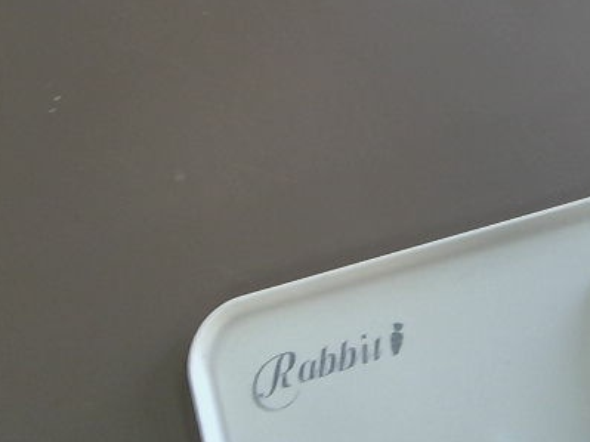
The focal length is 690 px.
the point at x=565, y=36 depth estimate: 41 cm
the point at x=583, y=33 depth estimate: 41 cm
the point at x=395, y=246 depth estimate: 39 cm
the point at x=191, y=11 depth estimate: 40 cm
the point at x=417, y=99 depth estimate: 40 cm
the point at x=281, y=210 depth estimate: 39 cm
